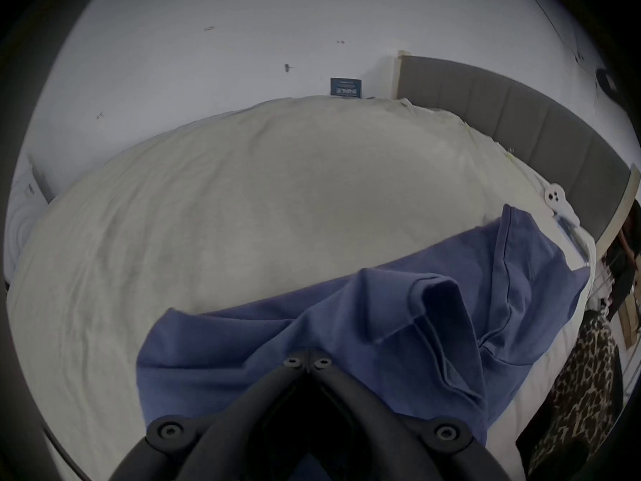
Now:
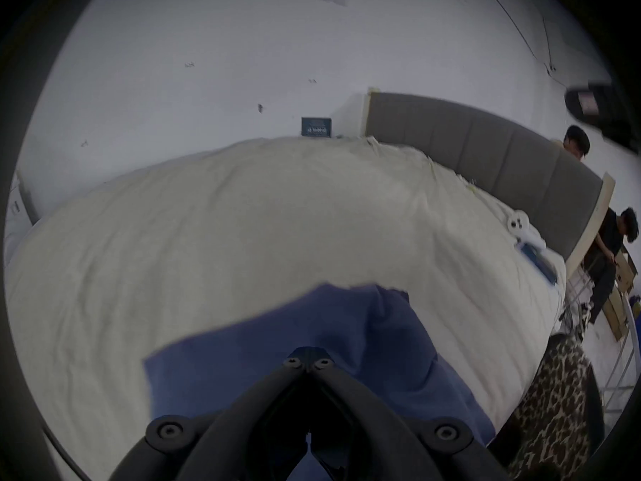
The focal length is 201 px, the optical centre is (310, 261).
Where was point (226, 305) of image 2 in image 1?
[283, 241]
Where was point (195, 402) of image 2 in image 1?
[251, 358]
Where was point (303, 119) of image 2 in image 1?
[332, 80]
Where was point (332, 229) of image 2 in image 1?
[387, 172]
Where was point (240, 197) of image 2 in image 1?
[281, 142]
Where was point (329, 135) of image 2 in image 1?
[359, 96]
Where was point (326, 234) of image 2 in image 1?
[382, 177]
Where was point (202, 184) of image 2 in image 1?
[236, 134]
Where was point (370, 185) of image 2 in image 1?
[414, 140]
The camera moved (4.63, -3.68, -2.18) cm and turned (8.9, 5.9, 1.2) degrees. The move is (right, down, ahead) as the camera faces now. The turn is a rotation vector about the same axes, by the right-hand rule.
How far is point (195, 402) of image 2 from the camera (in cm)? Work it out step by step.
Same point in image 1: (251, 358)
Lens distortion: too large to triangulate
Depth ~ 11.6 cm
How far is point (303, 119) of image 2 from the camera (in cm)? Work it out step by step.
Same point in image 1: (332, 80)
Lens distortion: too large to triangulate
Depth ~ 90.8 cm
